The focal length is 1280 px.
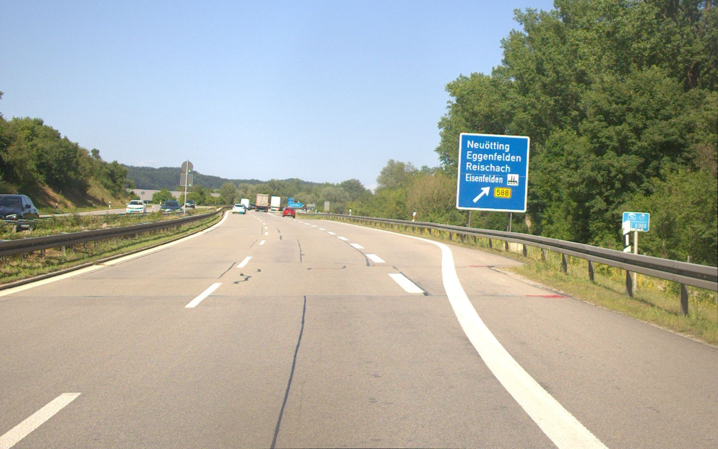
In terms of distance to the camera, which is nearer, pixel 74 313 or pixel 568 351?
pixel 568 351

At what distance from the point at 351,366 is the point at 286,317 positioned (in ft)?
17.6

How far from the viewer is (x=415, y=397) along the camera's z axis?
10281 millimetres

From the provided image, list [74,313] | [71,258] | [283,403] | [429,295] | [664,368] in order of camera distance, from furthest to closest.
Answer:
[71,258] → [429,295] → [74,313] → [664,368] → [283,403]

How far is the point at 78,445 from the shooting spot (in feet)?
27.0

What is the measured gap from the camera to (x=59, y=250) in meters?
33.3

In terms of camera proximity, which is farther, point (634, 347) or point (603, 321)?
point (603, 321)

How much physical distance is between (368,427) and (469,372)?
2972mm

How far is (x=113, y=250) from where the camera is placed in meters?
36.6

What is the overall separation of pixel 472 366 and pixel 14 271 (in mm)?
15848

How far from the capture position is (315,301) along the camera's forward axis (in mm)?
20206

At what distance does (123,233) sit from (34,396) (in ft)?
97.1

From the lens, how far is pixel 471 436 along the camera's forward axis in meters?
8.47

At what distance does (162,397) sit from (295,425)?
5.48ft

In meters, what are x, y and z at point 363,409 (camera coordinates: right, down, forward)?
(0.05, 1.43, 9.74)

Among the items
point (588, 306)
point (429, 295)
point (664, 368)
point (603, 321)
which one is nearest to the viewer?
point (664, 368)

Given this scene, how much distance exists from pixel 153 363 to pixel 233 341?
1923 millimetres

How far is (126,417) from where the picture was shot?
9297mm

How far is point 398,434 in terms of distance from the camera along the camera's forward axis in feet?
28.2

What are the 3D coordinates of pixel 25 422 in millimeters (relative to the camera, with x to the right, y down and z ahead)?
(-2389, 1451, 9241)

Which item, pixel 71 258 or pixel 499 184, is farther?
pixel 499 184

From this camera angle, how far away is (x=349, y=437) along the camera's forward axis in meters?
8.51

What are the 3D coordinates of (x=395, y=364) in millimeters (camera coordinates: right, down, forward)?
(377, 1398, 12489)
